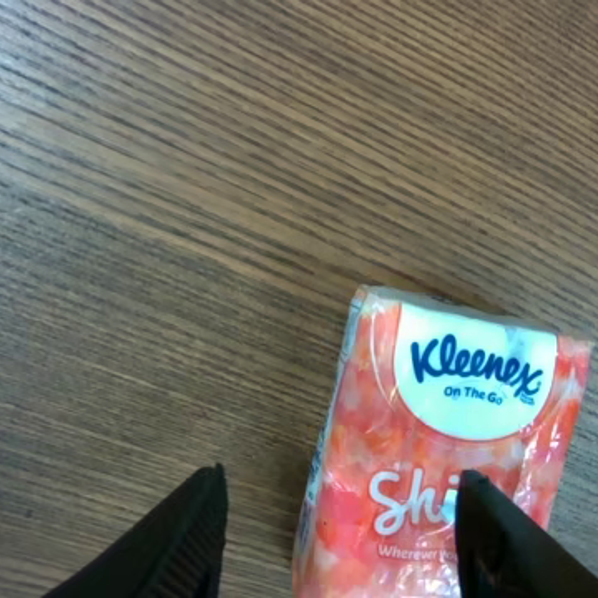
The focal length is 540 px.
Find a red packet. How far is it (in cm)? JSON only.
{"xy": [462, 382], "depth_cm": 10.9}
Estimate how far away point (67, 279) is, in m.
0.118
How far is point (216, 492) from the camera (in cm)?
8.9
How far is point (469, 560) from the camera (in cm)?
8.4
